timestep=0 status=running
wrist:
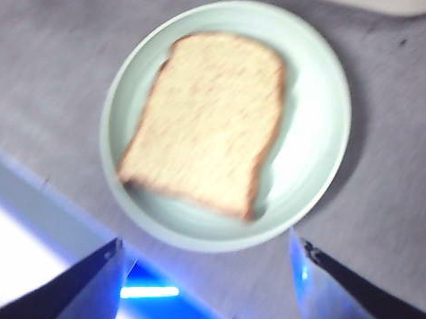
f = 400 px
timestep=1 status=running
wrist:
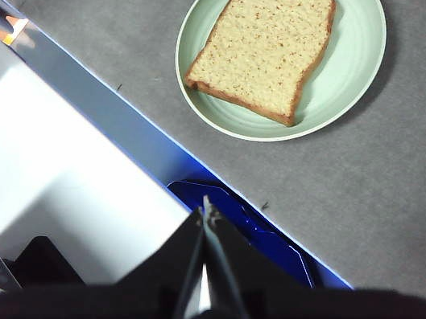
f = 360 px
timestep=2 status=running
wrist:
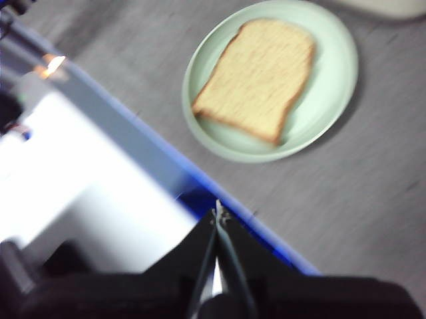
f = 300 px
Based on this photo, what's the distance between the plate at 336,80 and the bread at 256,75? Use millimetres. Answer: 90mm
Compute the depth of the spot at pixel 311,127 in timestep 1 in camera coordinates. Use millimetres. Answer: 317mm
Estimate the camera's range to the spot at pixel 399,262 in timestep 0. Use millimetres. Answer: 275mm
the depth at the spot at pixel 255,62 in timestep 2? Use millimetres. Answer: 365mm
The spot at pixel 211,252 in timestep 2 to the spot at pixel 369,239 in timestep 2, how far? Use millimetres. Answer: 254mm
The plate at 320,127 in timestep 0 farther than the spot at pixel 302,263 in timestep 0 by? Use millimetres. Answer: 207mm
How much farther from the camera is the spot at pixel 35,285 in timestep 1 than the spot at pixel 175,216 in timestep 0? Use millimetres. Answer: 60mm
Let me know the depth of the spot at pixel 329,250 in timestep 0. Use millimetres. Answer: 292mm
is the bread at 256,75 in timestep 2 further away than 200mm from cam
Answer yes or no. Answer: yes
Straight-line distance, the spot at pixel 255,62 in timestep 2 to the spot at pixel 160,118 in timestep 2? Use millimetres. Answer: 147mm
